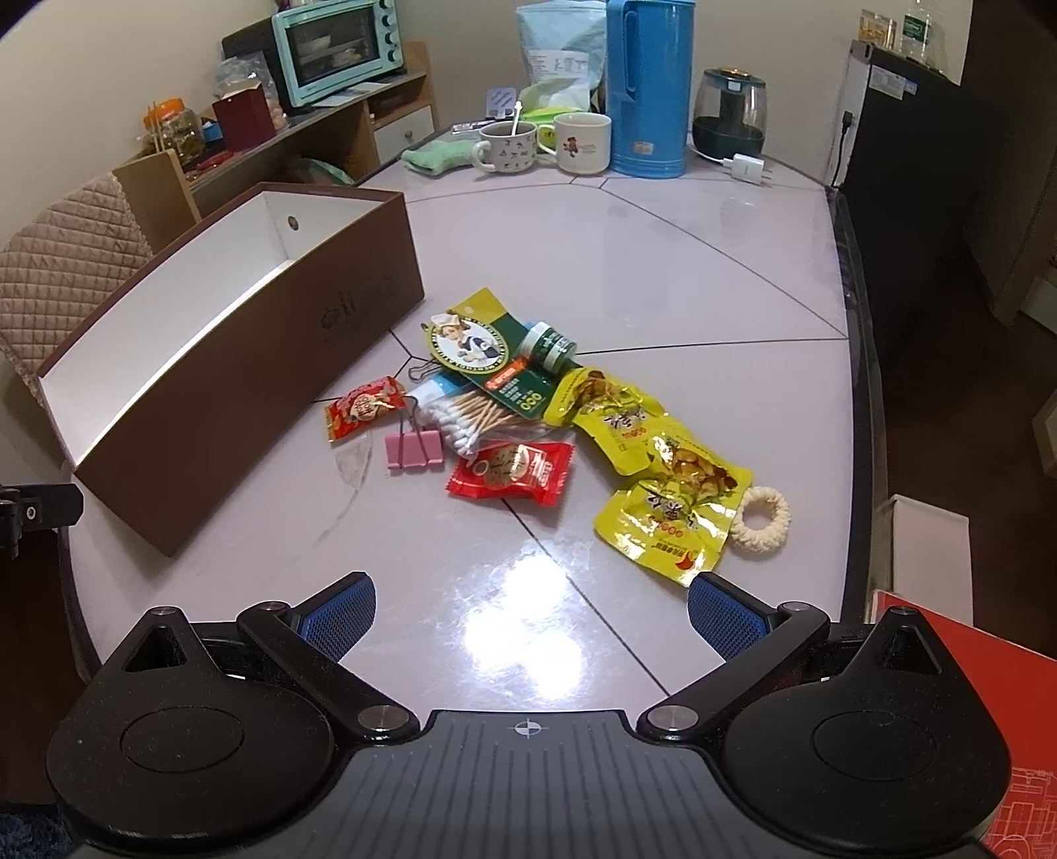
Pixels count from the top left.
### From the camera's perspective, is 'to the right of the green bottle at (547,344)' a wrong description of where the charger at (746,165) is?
No

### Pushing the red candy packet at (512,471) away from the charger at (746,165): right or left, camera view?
Left

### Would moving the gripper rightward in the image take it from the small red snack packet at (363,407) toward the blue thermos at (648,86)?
Yes

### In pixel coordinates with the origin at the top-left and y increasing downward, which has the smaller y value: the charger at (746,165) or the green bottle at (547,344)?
The charger

